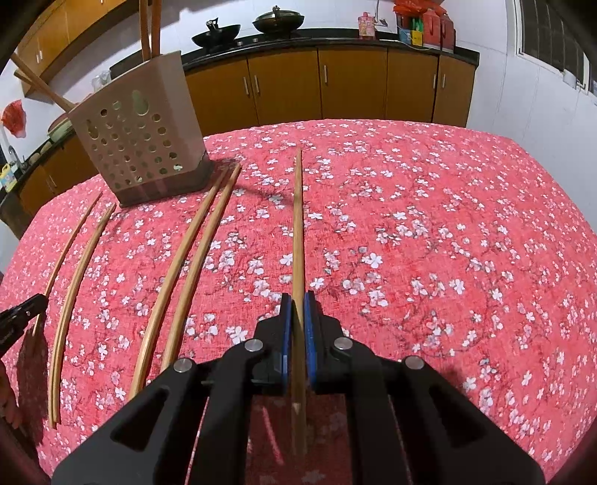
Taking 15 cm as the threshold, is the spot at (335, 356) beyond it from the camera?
nope
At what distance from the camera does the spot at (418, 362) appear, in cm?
6.1 cm
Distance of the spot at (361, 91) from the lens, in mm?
1127 mm
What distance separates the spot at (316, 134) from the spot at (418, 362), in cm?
28.7 cm
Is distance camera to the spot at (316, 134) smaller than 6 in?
nope
